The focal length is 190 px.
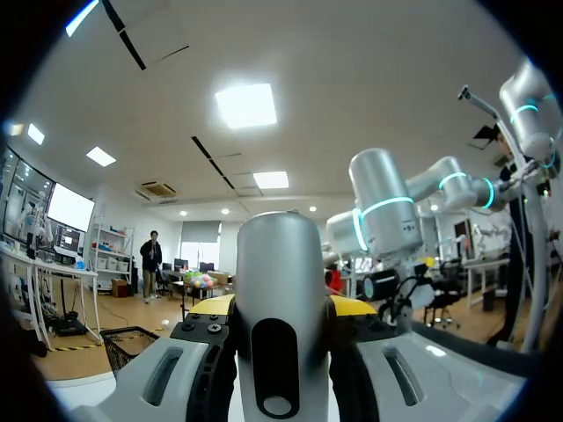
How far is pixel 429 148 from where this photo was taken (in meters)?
2.255

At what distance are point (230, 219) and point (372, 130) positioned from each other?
4.401m

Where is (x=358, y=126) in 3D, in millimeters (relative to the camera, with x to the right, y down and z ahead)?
(946, -1195, 2093)

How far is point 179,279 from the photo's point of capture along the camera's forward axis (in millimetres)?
4269

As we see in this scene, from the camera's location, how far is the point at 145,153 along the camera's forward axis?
2.268 m

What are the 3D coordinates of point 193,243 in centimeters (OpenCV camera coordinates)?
(-280.2, 80.5, 516.1)

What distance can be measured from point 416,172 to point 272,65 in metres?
3.295

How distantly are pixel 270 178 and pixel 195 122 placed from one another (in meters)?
1.795

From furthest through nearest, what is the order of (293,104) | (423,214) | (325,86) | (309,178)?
(423,214)
(309,178)
(293,104)
(325,86)

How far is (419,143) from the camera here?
221.5 centimetres

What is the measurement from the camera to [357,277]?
437.1cm

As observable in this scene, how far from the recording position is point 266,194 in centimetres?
414.5

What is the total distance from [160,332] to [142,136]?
271.5 centimetres

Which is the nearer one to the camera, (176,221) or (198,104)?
(198,104)

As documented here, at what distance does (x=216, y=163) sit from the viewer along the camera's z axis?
286.0cm

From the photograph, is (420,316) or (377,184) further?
(420,316)

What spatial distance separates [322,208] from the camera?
189.41 inches
